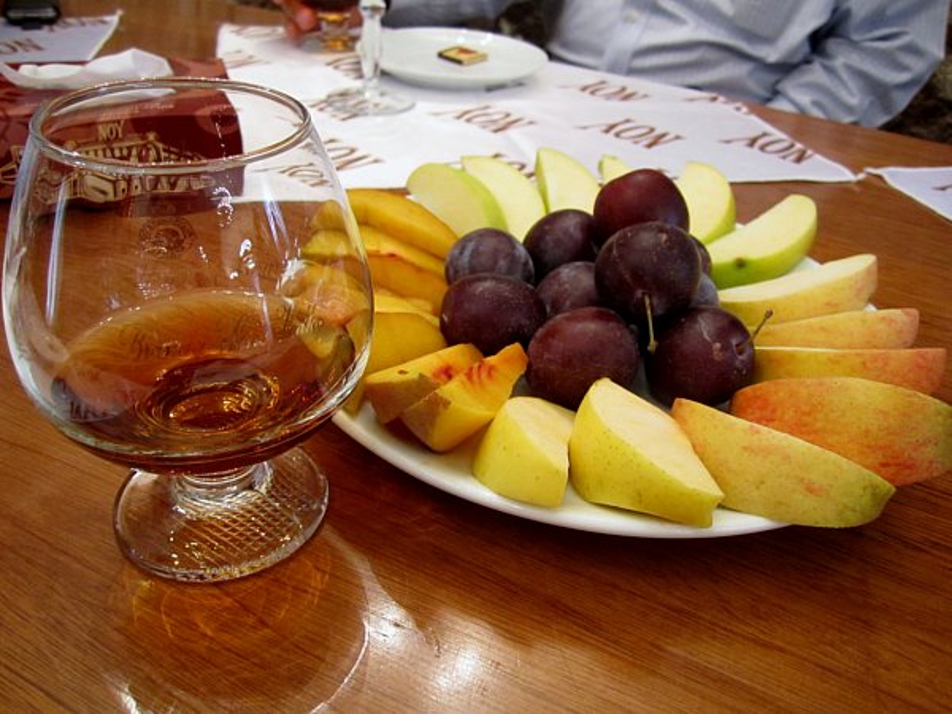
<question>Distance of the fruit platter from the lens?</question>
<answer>Maybe 490 mm.</answer>
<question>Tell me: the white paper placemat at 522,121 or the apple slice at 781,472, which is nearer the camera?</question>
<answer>Pretty sure it's the apple slice.</answer>
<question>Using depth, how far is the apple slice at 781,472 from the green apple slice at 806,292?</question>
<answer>Around 123 mm.</answer>
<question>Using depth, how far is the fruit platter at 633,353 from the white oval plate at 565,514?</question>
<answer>It comes to 74 mm.</answer>
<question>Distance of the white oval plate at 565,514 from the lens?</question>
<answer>Somewhere near 451 mm.</answer>
